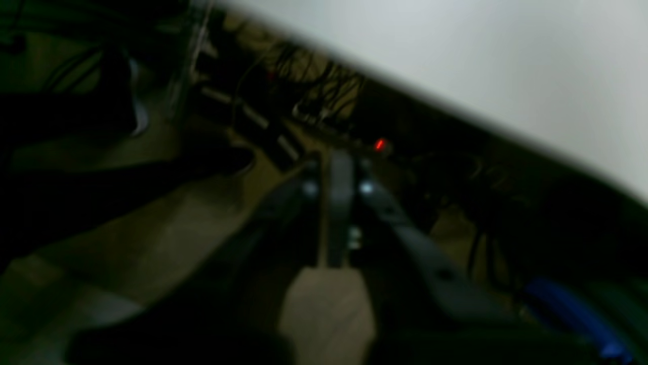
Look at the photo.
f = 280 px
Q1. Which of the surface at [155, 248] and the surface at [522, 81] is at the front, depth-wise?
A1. In the comparison between the surface at [155, 248] and the surface at [522, 81], the closer to the camera is the surface at [522, 81].

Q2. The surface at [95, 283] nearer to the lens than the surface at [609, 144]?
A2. Nope

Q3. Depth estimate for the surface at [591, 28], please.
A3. From where the picture was taken, the surface at [591, 28] is about 14.4 centimetres away.

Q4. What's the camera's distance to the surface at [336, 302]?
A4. The z-distance from the camera to the surface at [336, 302] is 103.4 centimetres.

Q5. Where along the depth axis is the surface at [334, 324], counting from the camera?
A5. The camera sees the surface at [334, 324] at a depth of 104.7 centimetres.

